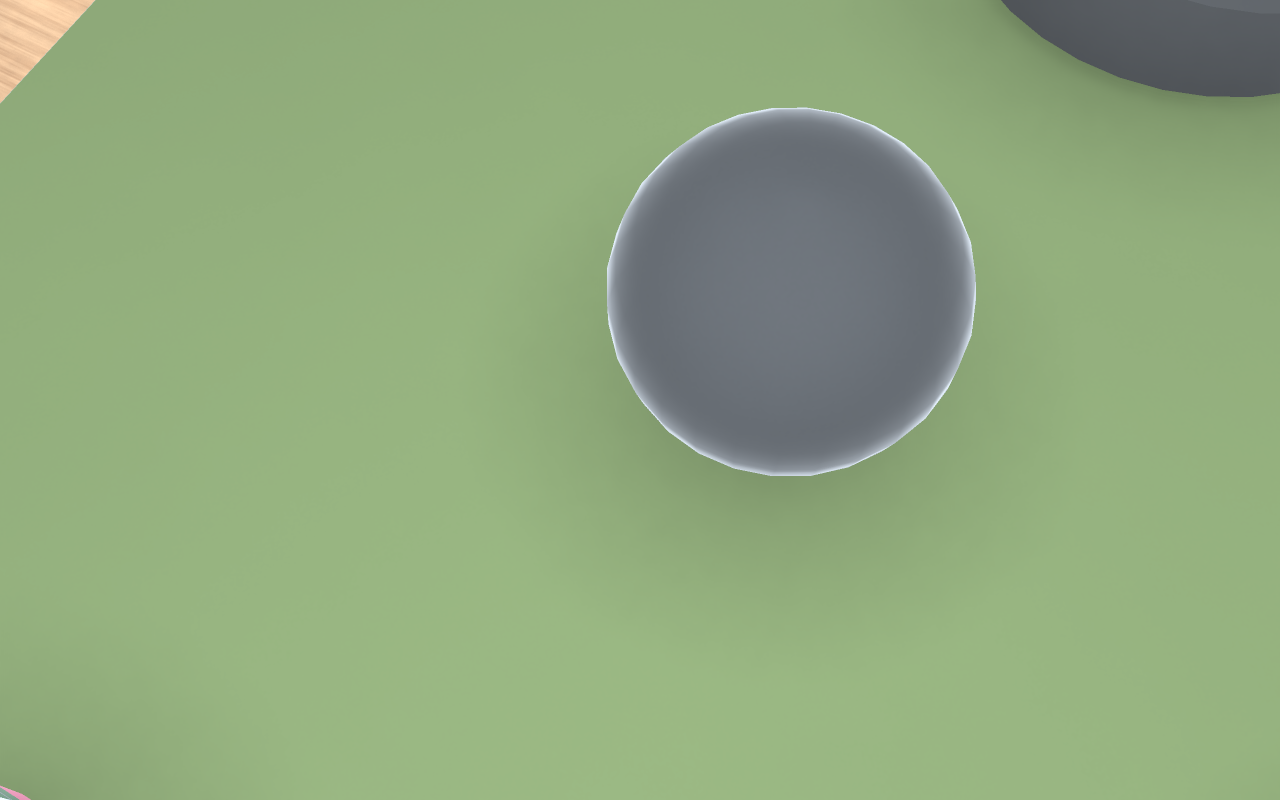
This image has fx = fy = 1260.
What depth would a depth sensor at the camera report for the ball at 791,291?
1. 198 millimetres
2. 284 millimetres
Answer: 1. 198 millimetres
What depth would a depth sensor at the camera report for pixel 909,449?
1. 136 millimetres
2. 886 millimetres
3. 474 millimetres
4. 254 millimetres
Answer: 4. 254 millimetres
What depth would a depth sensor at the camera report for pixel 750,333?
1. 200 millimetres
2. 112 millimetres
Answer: 1. 200 millimetres
